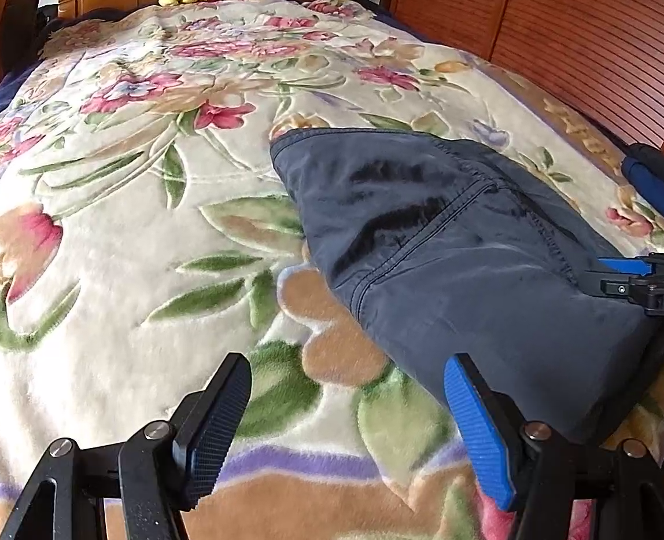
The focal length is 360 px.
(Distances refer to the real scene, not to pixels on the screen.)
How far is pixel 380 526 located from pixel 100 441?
171 mm

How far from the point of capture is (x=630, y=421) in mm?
195

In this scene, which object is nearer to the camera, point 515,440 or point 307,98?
point 515,440

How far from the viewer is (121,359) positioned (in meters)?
0.21

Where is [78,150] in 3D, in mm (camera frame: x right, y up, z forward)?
(-359, 168, 390)

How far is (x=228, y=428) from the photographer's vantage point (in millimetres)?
89

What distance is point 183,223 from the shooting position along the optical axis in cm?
30.8

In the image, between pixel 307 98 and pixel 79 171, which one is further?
pixel 307 98

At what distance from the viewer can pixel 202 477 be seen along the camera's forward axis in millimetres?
69

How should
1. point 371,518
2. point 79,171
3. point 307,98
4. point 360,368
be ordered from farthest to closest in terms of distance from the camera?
point 307,98 > point 79,171 > point 360,368 > point 371,518

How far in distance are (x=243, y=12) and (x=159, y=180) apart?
1.13 m

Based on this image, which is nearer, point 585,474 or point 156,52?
point 585,474

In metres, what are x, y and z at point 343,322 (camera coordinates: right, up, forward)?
(0.008, -0.037, 0.253)

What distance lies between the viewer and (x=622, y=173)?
1.628 ft

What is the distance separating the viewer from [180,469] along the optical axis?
65 millimetres

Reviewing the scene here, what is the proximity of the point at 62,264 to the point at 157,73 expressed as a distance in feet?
1.79

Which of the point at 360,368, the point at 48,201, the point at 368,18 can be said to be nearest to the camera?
the point at 360,368

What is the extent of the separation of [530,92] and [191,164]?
0.70 m

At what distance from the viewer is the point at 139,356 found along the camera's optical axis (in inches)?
8.39

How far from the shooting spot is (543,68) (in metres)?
0.78

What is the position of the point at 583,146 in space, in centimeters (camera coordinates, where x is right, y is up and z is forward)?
(49.1, 24.5, 54.1)

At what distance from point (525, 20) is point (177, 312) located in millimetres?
1178

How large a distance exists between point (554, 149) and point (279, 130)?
0.49 metres
